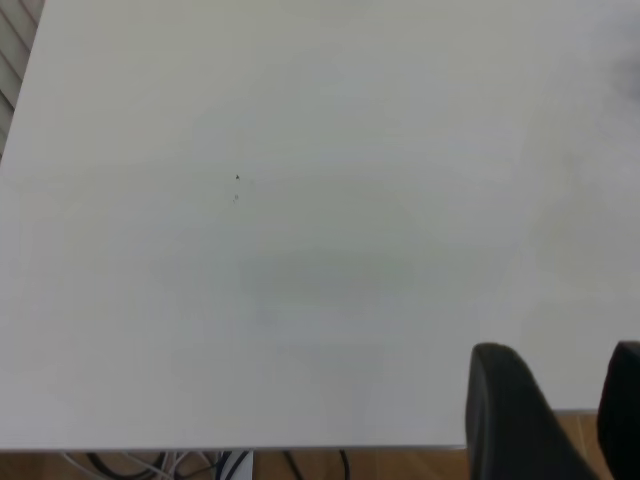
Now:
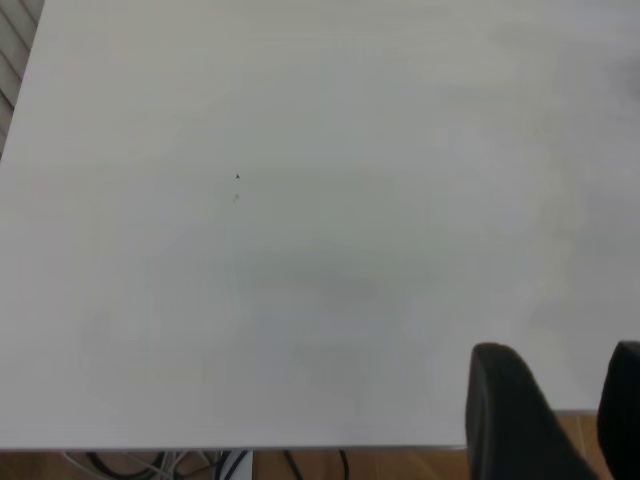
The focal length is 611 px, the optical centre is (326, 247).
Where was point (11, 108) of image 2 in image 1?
[11, 109]
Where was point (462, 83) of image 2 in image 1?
[461, 84]
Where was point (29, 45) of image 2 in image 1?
[29, 46]
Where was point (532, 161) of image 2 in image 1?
[531, 162]
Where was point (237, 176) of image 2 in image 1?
[237, 176]
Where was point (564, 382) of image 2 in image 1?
[563, 382]
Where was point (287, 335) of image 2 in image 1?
[287, 336]
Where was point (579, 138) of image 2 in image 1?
[578, 139]
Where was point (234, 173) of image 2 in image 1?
[233, 173]
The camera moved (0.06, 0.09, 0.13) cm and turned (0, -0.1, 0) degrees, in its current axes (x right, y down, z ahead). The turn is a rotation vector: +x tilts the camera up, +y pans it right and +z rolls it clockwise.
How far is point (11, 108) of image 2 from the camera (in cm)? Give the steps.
Match in image 1: (11, 109)
Lens distortion: small
With the camera's turn undone = (11, 109) rotated by (0, 0.1, 0) degrees = (12, 109)
Disparity in x = 12 - 11 = 1 px, too small to triangulate
Estimated depth ~ 62.8 cm
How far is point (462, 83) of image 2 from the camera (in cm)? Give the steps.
Match in image 1: (461, 84)
Lens distortion: small
With the camera's turn undone = (461, 84) rotated by (0, 0.1, 0) degrees = (462, 84)
Disparity in y = 84 - 83 = 1 px, too small to triangulate
Estimated depth ~ 59.9 cm
